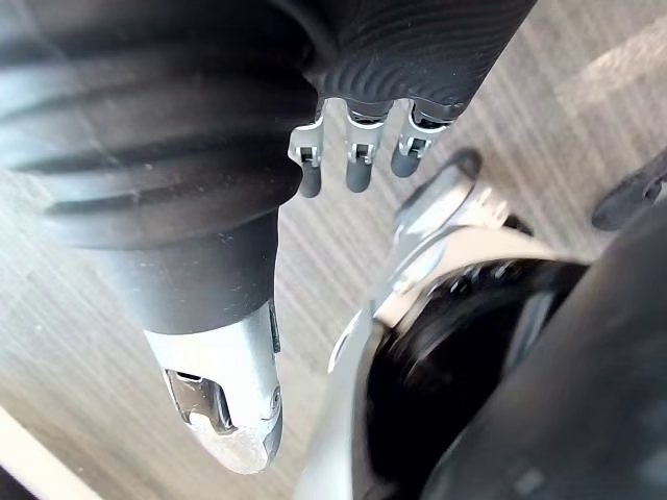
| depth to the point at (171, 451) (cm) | 87 |
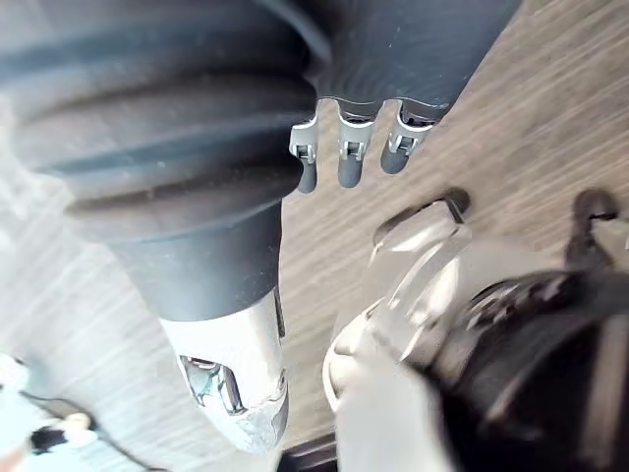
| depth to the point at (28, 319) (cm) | 82 |
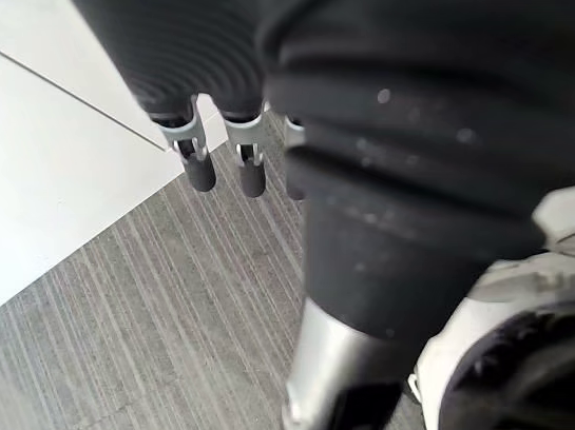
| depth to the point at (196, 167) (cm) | 17 |
